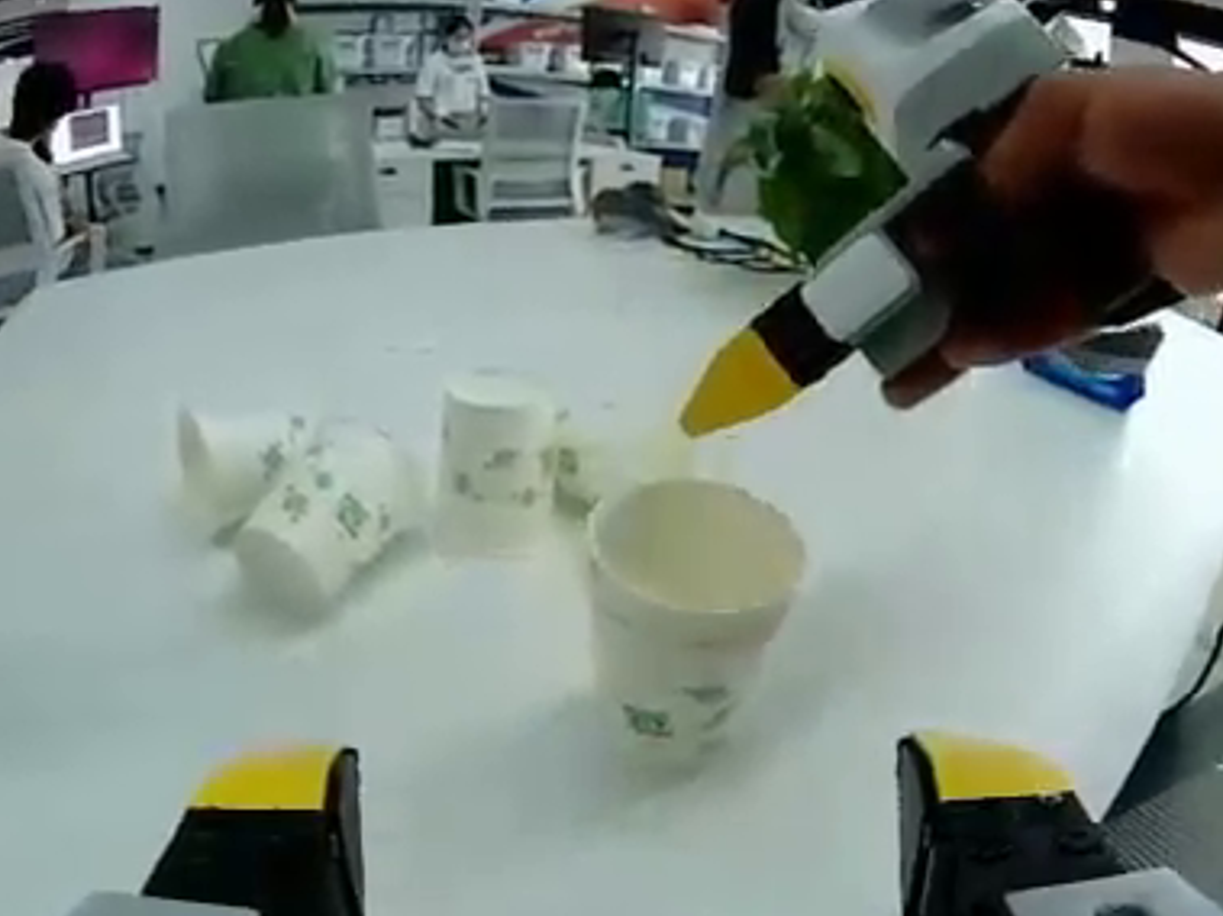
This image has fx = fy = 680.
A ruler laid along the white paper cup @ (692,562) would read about 86 millimeters.
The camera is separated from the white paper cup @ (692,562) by 245 millimeters.
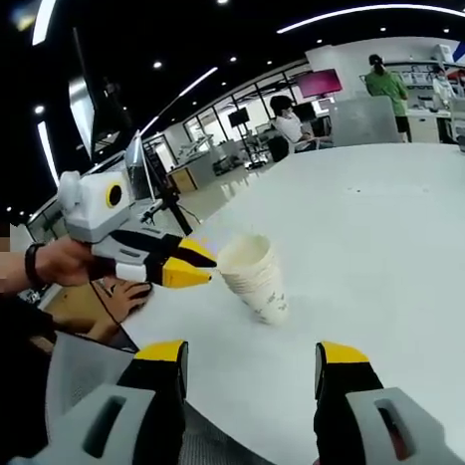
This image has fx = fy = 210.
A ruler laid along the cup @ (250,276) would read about 128 millimeters.
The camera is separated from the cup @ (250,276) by 227 millimeters.
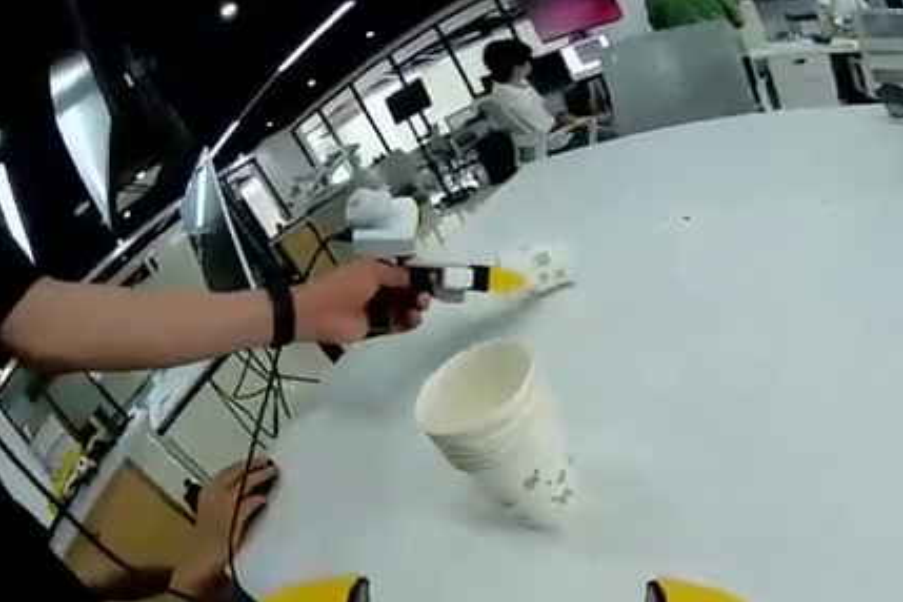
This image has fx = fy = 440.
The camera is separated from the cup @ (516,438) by 230 millimeters.
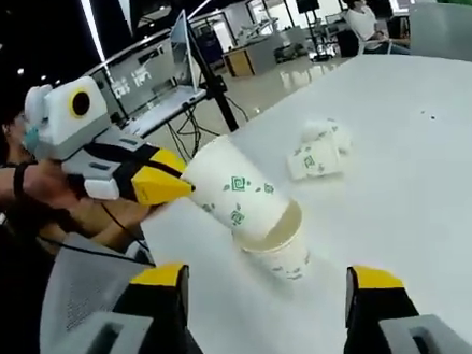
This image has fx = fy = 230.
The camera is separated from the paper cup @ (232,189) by 179 millimeters.
